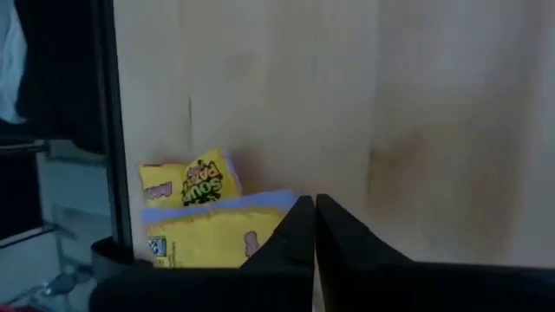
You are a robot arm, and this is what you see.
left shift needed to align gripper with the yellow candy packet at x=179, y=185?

Yes.

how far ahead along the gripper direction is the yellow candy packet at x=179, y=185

About 1.0 inches.

